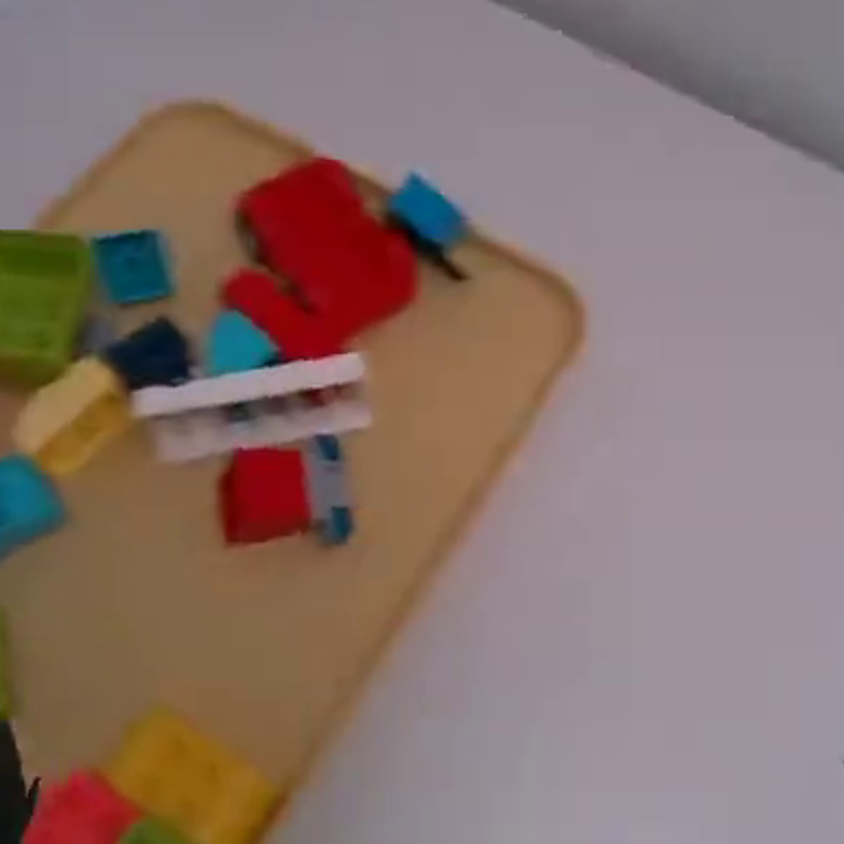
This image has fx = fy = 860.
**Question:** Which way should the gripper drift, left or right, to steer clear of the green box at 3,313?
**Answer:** right

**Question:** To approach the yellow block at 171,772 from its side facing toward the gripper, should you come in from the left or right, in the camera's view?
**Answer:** right

